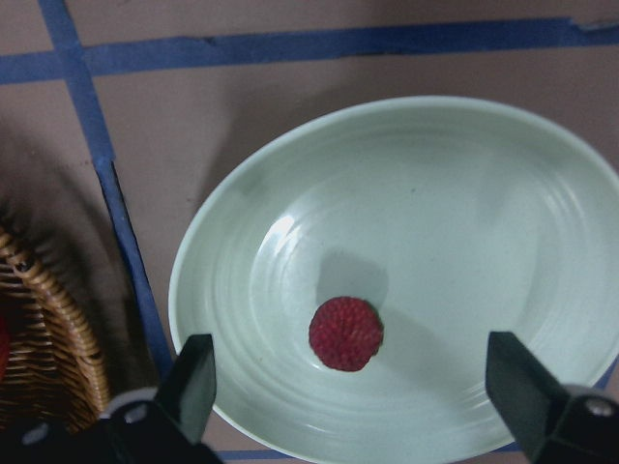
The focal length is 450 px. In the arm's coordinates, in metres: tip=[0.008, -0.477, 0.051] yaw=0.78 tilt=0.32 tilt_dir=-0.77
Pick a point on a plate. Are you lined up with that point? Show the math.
Plate: pixel (458, 213)
Spot straight below the gripper: (344, 268)
Error right in the picture ≈ 0.046 m
Error up in the picture ≈ 0.026 m
Picture right, in the arm's axes = (cos(yaw), sin(yaw)) = (cos(0.78), sin(0.78)) = (0.711, 0.703)
Picture up, in the arm's axes = (-sin(yaw), cos(yaw)) = (-0.703, 0.711)
Move = error right * picture right + error up * picture up = 0.046 * (0.711, 0.703) + 0.026 * (-0.703, 0.711) = (0.014, 0.051) m
Target = tip + move = (0.008, -0.477) + (0.014, 0.051) = (0.022, -0.426) m
Length of the move = sqrt(0.014^2 + 0.051^2) = 0.053 m
Lined up (within 0.02 m)? 0.053 >= 0.02, so no
